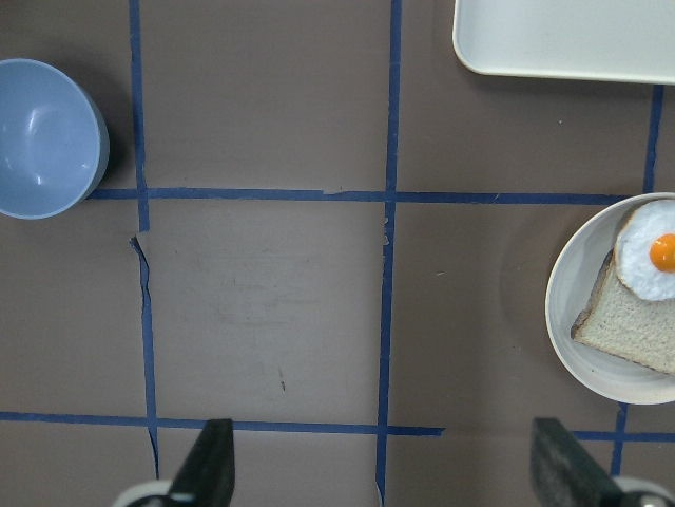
Relative to where the gripper currently aims, the egg lies 260 millimeters to the right and 37 millimeters up.
Compared with the jaws, the bread is off to the right.
For the fingertips to be even with the bread, the arm must advance 299 millimeters.
Counting only the direction the gripper points, the egg is ahead of the jaw tips by 287 millimeters.
